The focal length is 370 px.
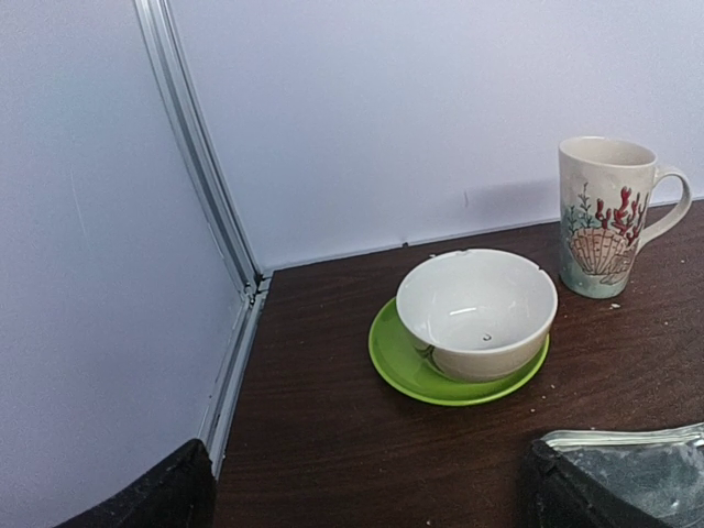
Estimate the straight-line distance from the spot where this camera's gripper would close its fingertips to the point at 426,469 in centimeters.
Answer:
15.6

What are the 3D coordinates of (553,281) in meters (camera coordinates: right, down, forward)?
(0.202, 0.006, 0.352)

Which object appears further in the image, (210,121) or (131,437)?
(210,121)

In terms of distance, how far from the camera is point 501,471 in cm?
20.8

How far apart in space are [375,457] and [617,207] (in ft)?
0.889

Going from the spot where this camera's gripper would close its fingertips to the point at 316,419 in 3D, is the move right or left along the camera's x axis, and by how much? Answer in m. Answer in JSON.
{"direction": "left", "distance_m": 0.036}

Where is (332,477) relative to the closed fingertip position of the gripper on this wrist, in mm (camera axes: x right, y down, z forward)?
(-21, 87, 137)

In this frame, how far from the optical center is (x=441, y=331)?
11.77 inches

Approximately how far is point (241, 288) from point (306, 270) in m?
0.106

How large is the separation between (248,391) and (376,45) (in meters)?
0.386

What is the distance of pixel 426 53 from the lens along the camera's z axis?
1.205ft

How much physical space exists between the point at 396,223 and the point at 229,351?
0.267m

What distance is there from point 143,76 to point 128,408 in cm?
33.3

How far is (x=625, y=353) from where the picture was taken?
0.253 m

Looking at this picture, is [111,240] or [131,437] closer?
[131,437]

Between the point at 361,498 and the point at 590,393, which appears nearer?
the point at 361,498

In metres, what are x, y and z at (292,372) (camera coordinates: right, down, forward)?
(-0.063, 0.088, 0.325)

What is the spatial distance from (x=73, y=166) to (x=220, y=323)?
0.859ft

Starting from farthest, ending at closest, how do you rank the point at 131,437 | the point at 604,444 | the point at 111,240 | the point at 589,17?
the point at 589,17
the point at 111,240
the point at 131,437
the point at 604,444

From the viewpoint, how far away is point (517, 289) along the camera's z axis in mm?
281

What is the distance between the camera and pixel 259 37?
353 millimetres

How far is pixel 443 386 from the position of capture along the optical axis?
260 mm

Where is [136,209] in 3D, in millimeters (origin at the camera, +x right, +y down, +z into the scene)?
(-208, -61, 298)

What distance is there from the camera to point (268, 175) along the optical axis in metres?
0.446

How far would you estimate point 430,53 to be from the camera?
367mm

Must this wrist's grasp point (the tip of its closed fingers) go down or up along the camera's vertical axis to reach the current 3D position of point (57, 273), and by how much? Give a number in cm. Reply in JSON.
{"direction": "up", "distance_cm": 5.4}

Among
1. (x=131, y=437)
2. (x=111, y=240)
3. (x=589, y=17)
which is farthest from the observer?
(x=589, y=17)
